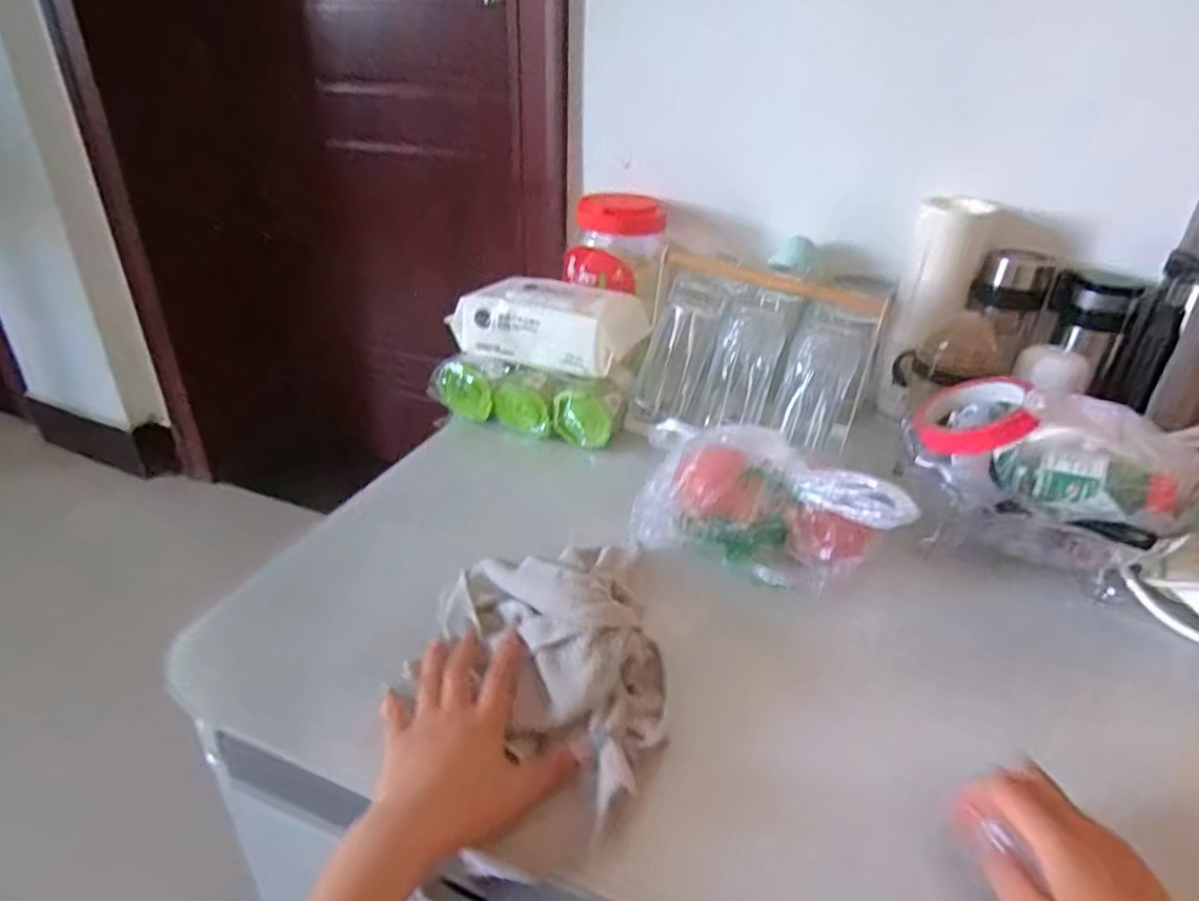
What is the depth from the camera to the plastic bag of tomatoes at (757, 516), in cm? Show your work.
Edges: (668, 451), (911, 523)
Physical size parallel to the image plane ≈ 21.5 cm
Size in the image = √((911 − 668)² + (523 − 451)²) = 253 px
Focal length ≈ 700 px
Distance = focal length × physical size ÷ size in the image = 700 × 21.5 ÷ 253 = 59.5 cm
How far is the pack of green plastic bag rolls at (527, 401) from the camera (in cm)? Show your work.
Edges: (429, 384), (622, 419)
Physical size parallel to the image plane ≈ 22.3 cm
Size in the image = √((622 − 429)² + (419 − 384)²) = 196 px
Distance = focal length × physical size ÷ size in the image = 700 × 22.3 ÷ 196 = 79.6 cm
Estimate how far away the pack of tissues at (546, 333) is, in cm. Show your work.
Edges: (456, 303), (643, 341)
Physical size parallel to the image plane ≈ 21.9 cm
Size in the image = √((643 − 456)² + (341 − 303)²) = 191 px
Distance = focal length × physical size ÷ size in the image = 700 × 21.9 ÷ 191 = 80.3 cm
